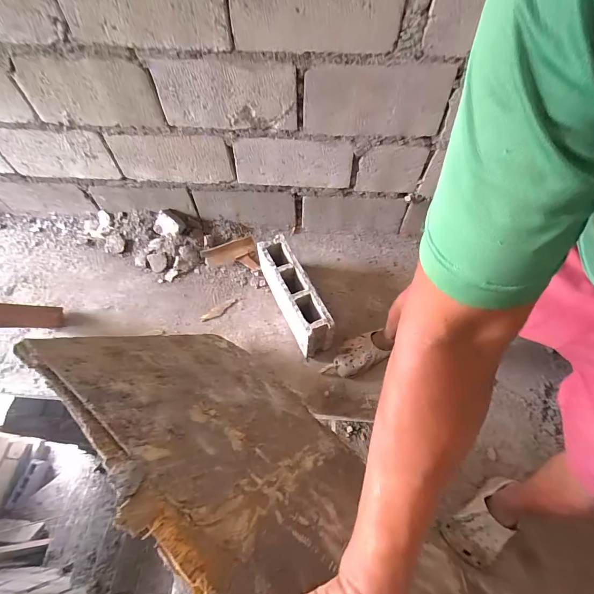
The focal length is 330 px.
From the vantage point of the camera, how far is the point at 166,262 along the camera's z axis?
54.77 inches

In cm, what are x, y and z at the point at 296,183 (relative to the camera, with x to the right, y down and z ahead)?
(-0.3, -43.9, 126.2)

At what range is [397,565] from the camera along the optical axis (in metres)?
0.262

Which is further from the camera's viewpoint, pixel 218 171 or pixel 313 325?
pixel 218 171

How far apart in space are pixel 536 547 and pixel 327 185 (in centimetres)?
134.0

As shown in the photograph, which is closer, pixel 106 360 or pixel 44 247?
pixel 106 360

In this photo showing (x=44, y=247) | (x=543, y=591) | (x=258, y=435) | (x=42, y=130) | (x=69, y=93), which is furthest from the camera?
(x=44, y=247)

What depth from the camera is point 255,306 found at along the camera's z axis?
131.7cm

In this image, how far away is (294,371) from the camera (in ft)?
3.828

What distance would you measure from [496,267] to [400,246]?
131.2cm

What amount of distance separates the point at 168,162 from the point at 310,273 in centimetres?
69.5

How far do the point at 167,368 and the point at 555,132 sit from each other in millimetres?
786

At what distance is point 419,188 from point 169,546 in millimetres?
1253

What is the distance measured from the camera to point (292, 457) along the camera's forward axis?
2.478ft

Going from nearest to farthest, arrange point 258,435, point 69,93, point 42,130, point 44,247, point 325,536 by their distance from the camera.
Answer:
point 325,536
point 258,435
point 69,93
point 42,130
point 44,247

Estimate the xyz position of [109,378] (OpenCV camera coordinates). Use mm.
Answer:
(-353, 154, 616)

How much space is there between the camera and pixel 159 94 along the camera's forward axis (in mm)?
995

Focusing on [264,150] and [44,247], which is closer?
[264,150]

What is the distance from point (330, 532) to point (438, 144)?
1.125 meters

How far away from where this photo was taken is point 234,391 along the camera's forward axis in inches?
34.15

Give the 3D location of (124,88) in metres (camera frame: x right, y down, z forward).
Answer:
(-0.521, -0.628, 0.985)

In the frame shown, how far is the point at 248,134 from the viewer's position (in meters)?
1.102

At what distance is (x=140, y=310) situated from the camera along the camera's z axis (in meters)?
1.304
